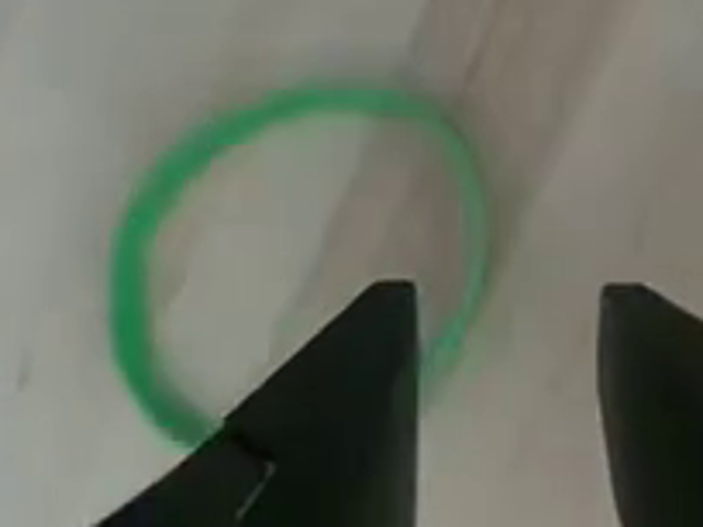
The camera is separated from point <477, 349> by 0.16 metres.
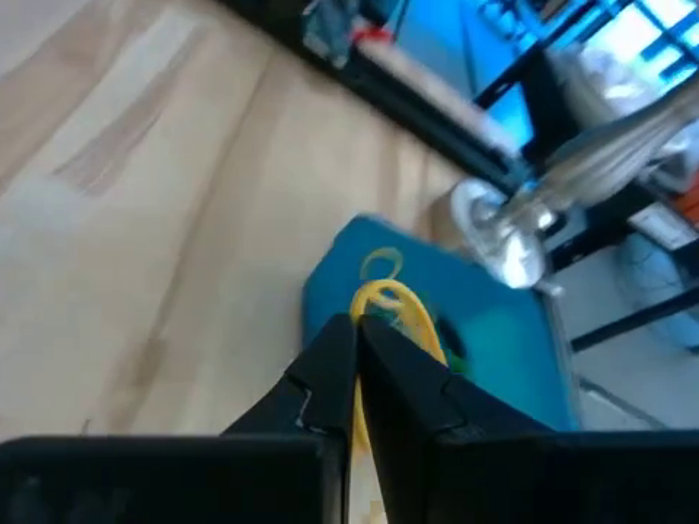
The camera is separated from point <29, 157> by 0.26 metres.
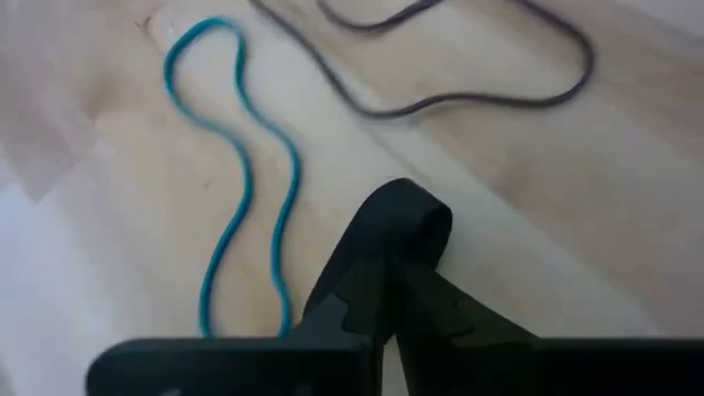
The camera is separated from point <373, 307> by 0.07 metres.
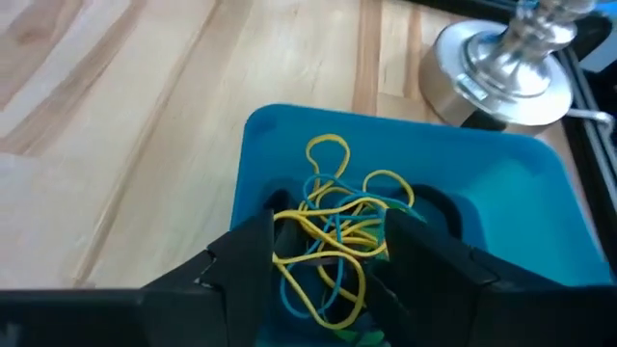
The camera is separated from the bin @ <501, 222> by 0.21 metres.
